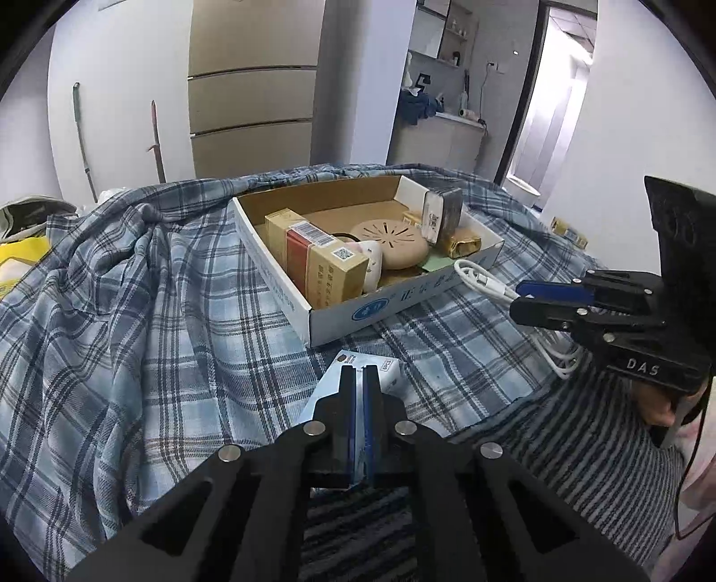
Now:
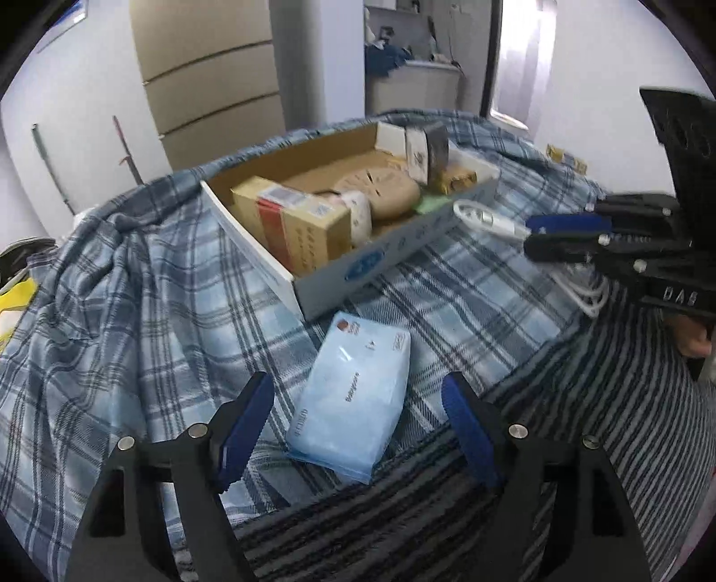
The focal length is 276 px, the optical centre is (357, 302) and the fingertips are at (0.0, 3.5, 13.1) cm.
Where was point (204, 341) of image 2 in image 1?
[214, 345]
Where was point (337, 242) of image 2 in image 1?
[352, 285]
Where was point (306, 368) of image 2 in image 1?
[305, 389]
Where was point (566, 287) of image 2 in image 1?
[543, 350]
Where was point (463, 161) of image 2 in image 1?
[471, 225]
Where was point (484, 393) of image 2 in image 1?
[456, 433]
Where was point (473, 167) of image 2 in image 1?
[480, 233]
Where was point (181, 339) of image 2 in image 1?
[192, 339]
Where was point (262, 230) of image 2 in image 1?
[286, 258]
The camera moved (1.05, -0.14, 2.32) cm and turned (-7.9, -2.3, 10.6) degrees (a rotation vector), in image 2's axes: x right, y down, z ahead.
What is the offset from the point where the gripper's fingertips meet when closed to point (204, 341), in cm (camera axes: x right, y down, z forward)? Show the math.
Same point in image 1: (214, 345)
Lens distortion: too large to triangulate
Depth by eye ≈ 15.5 cm
Right of the camera ≈ -9.8 cm
Down from the camera ≈ 2.5 cm
From the fingertips = (right, down, depth) − fingertips = (-9.8, 2.5, 15.5) − (0.0, 3.5, 13.1) = (-9.8, -1.0, 2.4) cm
Would the fingertips close on that exact spot? no
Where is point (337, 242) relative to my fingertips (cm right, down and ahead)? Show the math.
Same point in image 1: (352, 285)
Lens distortion: small
Corrected for the turn = (352, 285) rotated by (7.9, 2.3, -10.6) degrees = (356, 247)
Parallax in x = 356 − 337 = 19 px
Pixels from centre = 356 − 357 = -1 px
Depth = (focal length × move right − pixels from centre × move ahead) ÷ parallax = (276 × 1.05 − (-1) × 2.32) ÷ 19 = (289.8 − (-2.32)) ÷ 19 = 292.12 ÷ 19 = 15.4 cm
Right of the camera = (x − centre x) × depth ÷ focal length = (337 − 357) × 15.4 ÷ 276 = -1.1 cm
Down from the camera = (y − centre y) × depth ÷ focal length = (242 − 302) × 15.4 ÷ 276 = -3.3 cm
From the fingertips = (right, down, depth) − fingertips = (-1.1, -3.3, 15.4) − (0.0, 3.5, 13.1) = (-1.1, -6.8, 2.3) cm
Would the fingertips close on that exact spot? no
